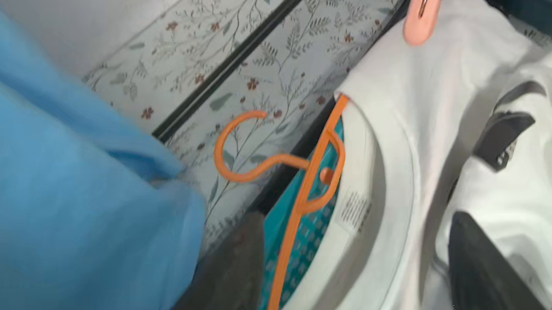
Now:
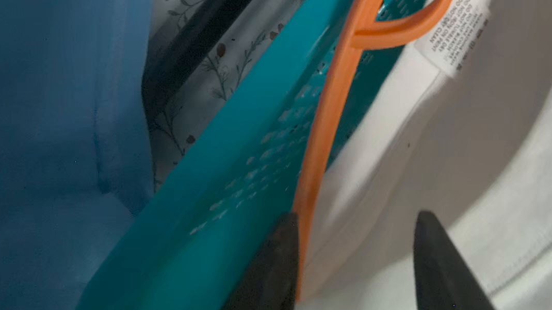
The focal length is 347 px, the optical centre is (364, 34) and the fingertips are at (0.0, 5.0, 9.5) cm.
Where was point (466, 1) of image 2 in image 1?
[355, 193]
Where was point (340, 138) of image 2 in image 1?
[293, 275]
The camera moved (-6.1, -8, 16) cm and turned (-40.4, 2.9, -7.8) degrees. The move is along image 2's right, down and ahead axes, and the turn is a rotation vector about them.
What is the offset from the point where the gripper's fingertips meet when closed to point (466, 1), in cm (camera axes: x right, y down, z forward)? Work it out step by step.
In image 1: (355, 193)
Lens distortion: small
With the camera's turn undone = (355, 193) rotated by (40.4, -2.9, 7.8) degrees = (334, -67)
Parallax in x = 334 - 466 = -132 px
Pixels from centre = 334 - 364 = -30 px
Depth = (focal length * move right - pixels from centre * move ahead) / parallax = (347 * (-6.1) - (-30) * 16) / (-132) = (-2116.7 - (-480)) / (-132) = -1636.7 / (-132) = 12.4 cm
Right of the camera = (x - centre x) * depth / focal length = (466 - 364) * 12.4 / 347 = 3.6 cm
Down from the camera = (y - centre y) * depth / focal length = (1 - 34) * 12.4 / 347 = -1.2 cm
From the fingertips = (right, down, depth) - fingertips = (3.6, -1.2, 12.4) - (0.0, 5.0, 9.5) = (3.6, -6.2, 2.9) cm
Between the fingers? no
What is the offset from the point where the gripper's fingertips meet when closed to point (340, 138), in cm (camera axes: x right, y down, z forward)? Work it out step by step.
In image 1: (293, 275)
Lens distortion: small, but non-square pixels can throw off triangulation
Depth: about 11.6 cm
Right of the camera: about -0.8 cm
Down from the camera: about 3.3 cm
From the fingertips = (right, down, depth) - fingertips = (-0.8, 3.3, 11.6) - (0.0, 5.0, 9.5) = (-0.8, -1.7, 2.1) cm
Between the fingers? no
